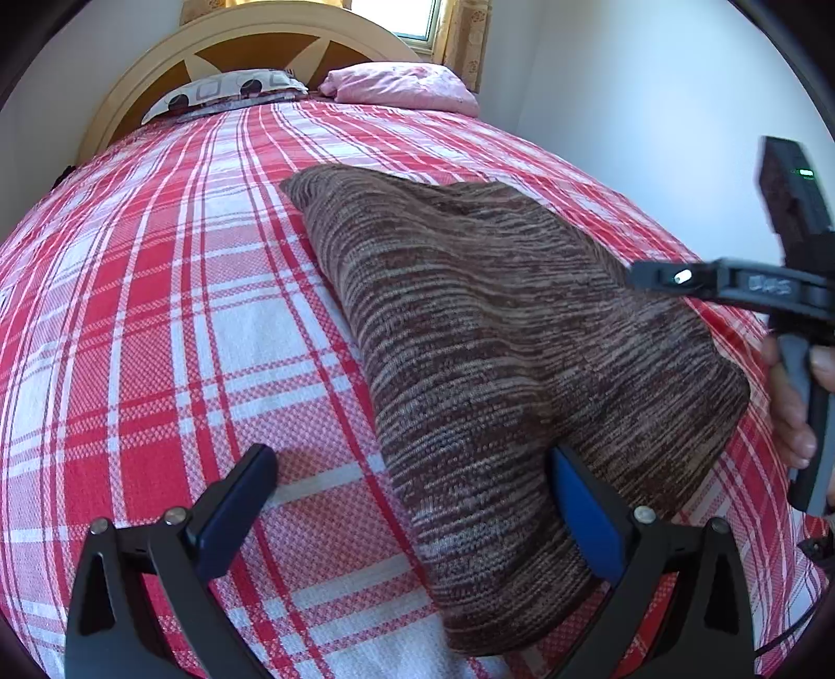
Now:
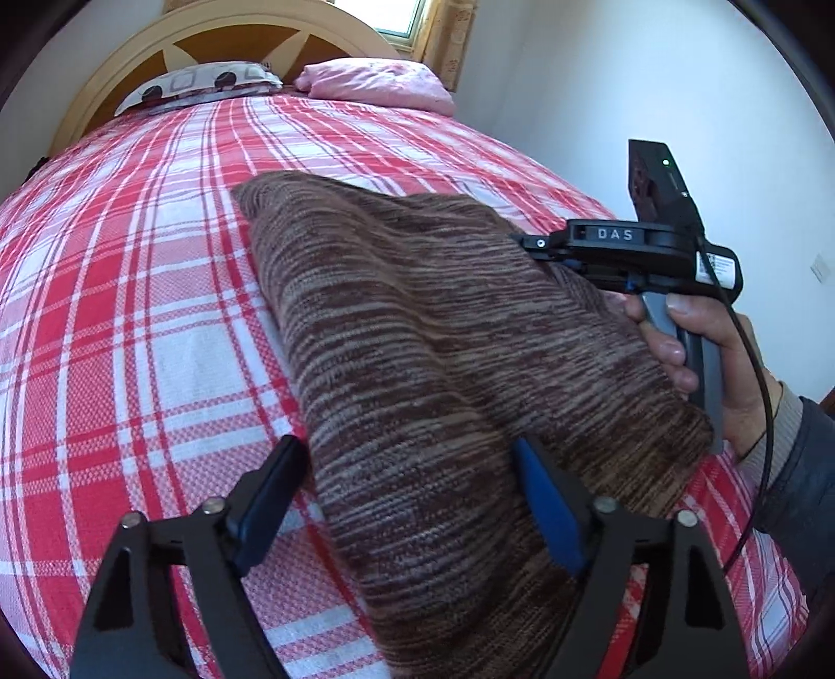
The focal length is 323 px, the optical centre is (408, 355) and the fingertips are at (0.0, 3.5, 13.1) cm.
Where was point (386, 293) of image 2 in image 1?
[438, 257]
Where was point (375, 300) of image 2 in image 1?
[427, 262]
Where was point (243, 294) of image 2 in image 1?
[300, 273]
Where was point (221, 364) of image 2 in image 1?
[281, 332]
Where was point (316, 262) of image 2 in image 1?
[372, 234]
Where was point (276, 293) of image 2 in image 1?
[335, 264]
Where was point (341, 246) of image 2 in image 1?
[393, 220]
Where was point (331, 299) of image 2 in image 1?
[387, 262]
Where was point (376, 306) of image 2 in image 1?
[428, 267]
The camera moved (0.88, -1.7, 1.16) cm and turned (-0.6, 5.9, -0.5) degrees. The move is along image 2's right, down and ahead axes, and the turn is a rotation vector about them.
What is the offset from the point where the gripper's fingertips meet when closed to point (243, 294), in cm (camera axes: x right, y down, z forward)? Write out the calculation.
Same point in image 1: (300, 273)
Lens distortion: large, but it has little effect on this depth
Without the rotation = (300, 273) rotated by (0.6, -5.9, 0.5) degrees = (262, 265)
Shift in y = 265 − 294 = -29 px
Pixels from centre = 265 − 355 = -90 px
Depth = (focal length × move down − pixels from centre × move ahead) / shift = (323 × (-1.7) − (-90) × 1.16) / (-29) = (-549.1 − (-104.4)) / (-29) = -444.7 / (-29) = 15.3 cm
Right of the camera ≈ -8.7 cm
Down from the camera ≈ -3.3 cm
From the fingertips = (right, down, depth) − fingertips = (-8.7, -3.3, 15.3) − (0.0, 3.5, 13.1) = (-8.7, -6.8, 2.2) cm
Between the fingers? no
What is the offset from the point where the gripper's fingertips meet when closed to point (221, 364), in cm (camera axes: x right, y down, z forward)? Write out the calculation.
Same point in image 1: (281, 332)
Lens distortion: large, but it has little effect on this depth
Without the rotation = (281, 332) rotated by (0.6, -5.9, 0.5) degrees = (241, 326)
Shift in y = 326 − 364 = -38 px
Pixels from centre = 326 − 355 = -29 px
Depth = (focal length × move down − pixels from centre × move ahead) / shift = (323 × (-1.7) − (-29) × 1.16) / (-38) = (-549.1 − (-33.64)) / (-38) = -515.46 / (-38) = 13.6 cm
Right of the camera ≈ -9.0 cm
Down from the camera ≈ 0.4 cm
From the fingertips = (right, down, depth) − fingertips = (-9.0, 0.4, 13.6) − (0.0, 3.5, 13.1) = (-9.0, -3.1, 0.5) cm
Between the fingers? no
